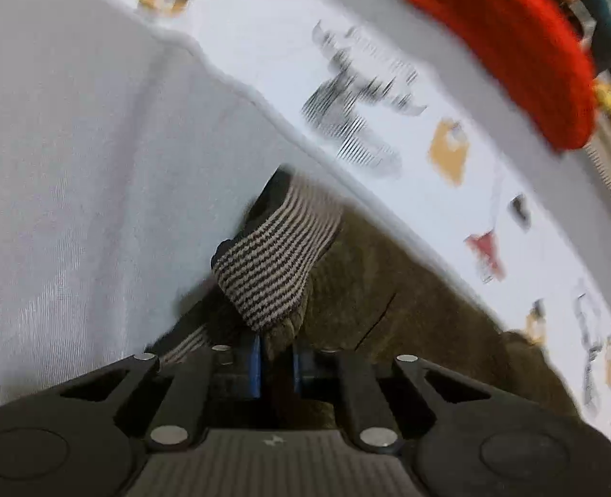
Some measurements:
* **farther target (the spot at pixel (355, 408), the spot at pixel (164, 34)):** spot at pixel (164, 34)
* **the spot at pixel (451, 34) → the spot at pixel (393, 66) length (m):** 0.39
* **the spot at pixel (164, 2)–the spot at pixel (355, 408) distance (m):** 0.43
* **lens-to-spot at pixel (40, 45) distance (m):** 0.23
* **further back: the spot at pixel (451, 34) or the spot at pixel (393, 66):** spot at pixel (451, 34)
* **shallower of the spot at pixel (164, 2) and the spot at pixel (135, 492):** spot at pixel (135, 492)
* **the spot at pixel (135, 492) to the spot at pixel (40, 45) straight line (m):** 0.37
